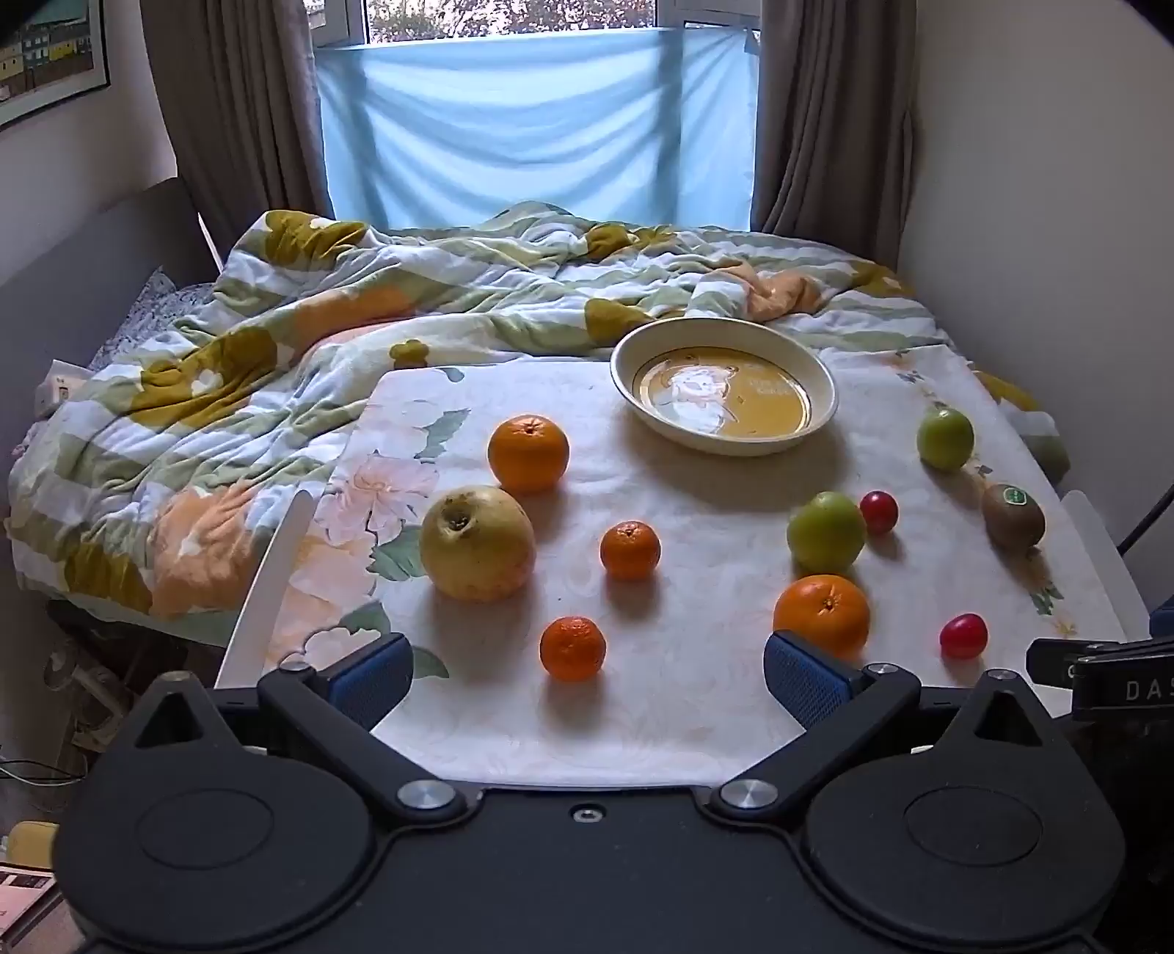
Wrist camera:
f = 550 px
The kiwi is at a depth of 0.327 m.
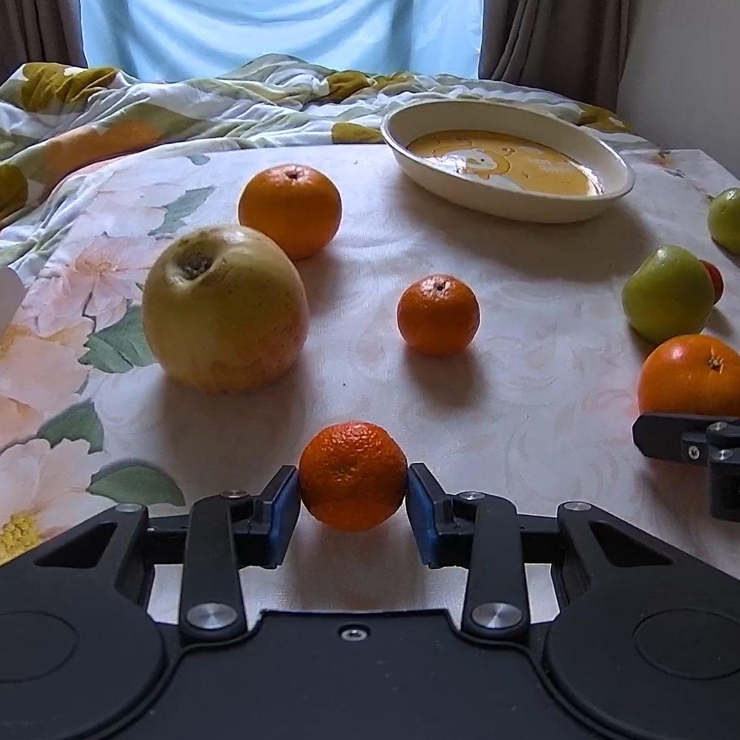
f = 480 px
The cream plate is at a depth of 0.274 m.
